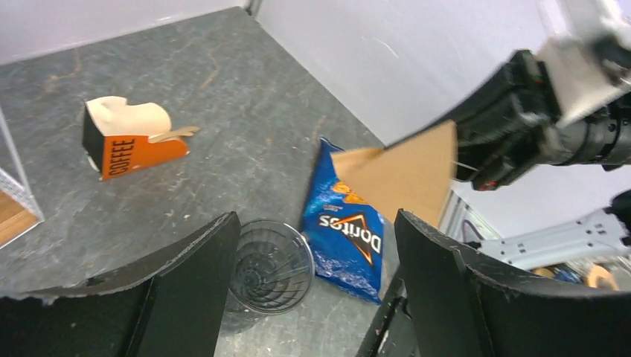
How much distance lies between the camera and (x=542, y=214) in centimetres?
78.8

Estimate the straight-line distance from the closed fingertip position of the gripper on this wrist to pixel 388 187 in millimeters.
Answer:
122

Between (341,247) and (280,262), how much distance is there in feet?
0.60

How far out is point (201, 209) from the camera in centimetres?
51.6

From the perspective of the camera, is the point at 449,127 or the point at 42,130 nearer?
the point at 449,127

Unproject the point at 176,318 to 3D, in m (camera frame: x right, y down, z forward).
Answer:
(-0.038, 0.037, 0.085)

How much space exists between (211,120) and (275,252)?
1.094 ft

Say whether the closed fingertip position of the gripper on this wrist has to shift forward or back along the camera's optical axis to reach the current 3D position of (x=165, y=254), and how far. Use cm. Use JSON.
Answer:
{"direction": "back", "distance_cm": 5.5}

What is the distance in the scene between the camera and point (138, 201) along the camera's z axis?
0.47 m

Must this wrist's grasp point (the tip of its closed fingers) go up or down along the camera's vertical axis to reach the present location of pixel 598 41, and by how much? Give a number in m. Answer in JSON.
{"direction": "up", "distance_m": 0.087}

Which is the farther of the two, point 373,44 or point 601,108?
point 373,44

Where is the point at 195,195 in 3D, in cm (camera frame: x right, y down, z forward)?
(-20.4, 2.7, 52.3)

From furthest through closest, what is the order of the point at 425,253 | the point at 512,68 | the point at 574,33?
1. the point at 512,68
2. the point at 574,33
3. the point at 425,253

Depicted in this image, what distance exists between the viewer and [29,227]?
1.289 ft

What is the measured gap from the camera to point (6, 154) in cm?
42.3

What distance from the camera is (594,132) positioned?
0.753ft

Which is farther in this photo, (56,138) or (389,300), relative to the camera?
(389,300)

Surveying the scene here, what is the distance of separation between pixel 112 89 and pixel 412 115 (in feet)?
2.11

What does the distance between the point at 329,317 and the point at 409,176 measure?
370 millimetres

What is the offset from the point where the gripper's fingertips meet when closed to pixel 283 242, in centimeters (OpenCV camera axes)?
(-4.2, 5.8, 23.7)

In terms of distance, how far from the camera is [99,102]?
0.39 m

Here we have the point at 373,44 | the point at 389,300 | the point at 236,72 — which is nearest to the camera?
the point at 389,300

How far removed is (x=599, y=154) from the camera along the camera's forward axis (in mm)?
241

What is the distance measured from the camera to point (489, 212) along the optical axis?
85.9 cm

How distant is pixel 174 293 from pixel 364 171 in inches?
8.16

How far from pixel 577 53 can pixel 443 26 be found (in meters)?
0.58

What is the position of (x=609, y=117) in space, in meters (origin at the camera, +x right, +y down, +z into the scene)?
(0.210, -0.045, 0.231)
